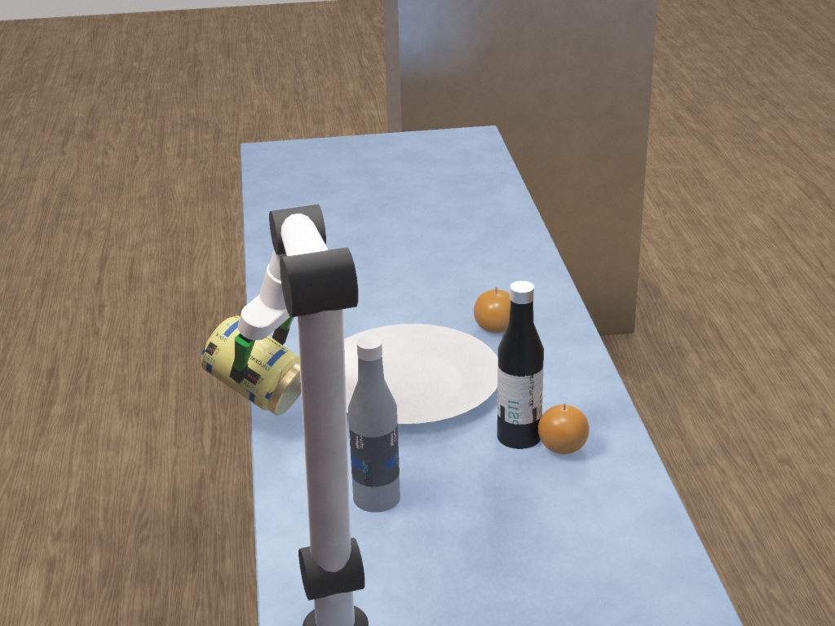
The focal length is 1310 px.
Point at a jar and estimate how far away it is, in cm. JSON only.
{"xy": [262, 372], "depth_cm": 172.1}
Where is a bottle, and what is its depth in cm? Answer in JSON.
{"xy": [373, 433], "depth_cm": 157.9}
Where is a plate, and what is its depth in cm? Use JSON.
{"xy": [428, 370], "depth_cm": 191.5}
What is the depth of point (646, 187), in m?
4.125
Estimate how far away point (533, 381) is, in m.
1.699
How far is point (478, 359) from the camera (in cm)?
191.9
